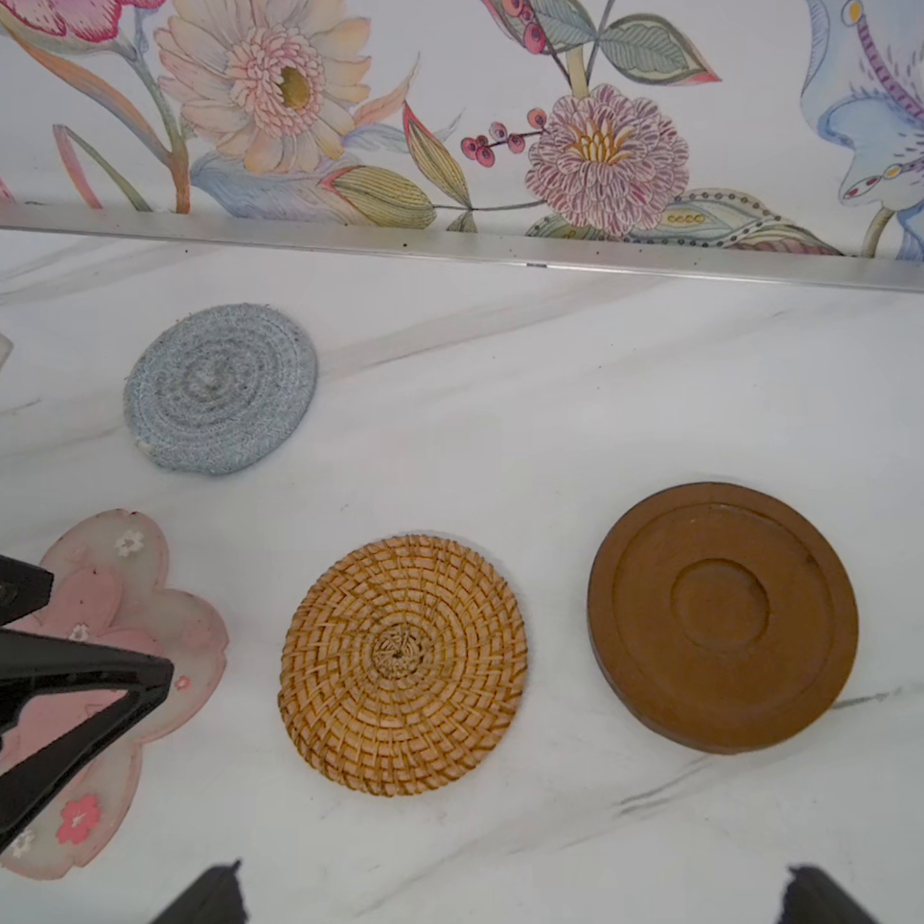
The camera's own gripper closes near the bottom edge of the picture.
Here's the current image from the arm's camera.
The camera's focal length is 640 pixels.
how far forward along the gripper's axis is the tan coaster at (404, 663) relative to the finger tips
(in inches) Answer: Roughly 6.5 inches
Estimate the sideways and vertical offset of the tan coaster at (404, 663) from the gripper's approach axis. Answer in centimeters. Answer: 4.7 centimeters left, 7.6 centimeters down
